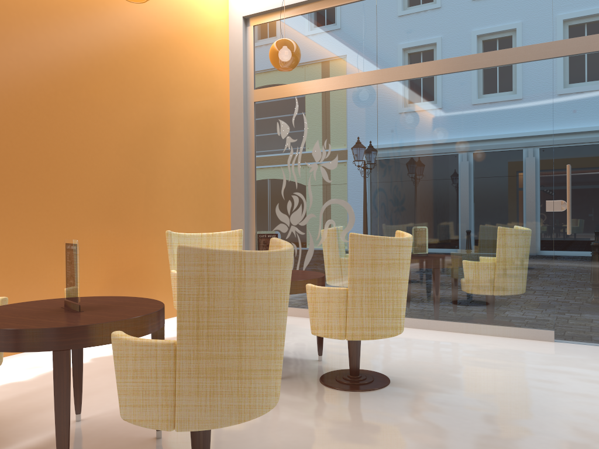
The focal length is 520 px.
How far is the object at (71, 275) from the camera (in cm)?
248.7
